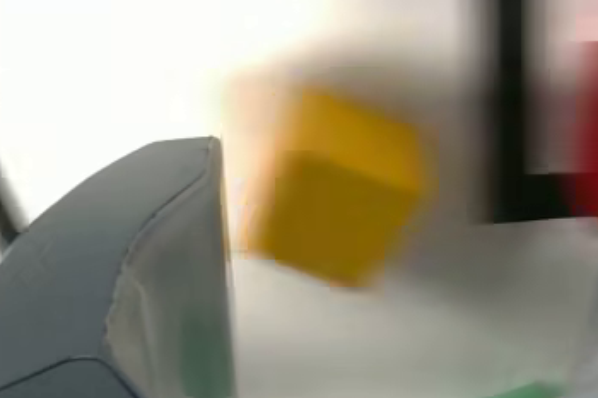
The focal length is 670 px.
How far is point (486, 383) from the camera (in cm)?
26.9
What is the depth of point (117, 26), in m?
0.208
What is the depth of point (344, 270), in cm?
19.2
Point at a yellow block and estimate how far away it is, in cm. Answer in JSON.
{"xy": [347, 187], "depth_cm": 17.7}
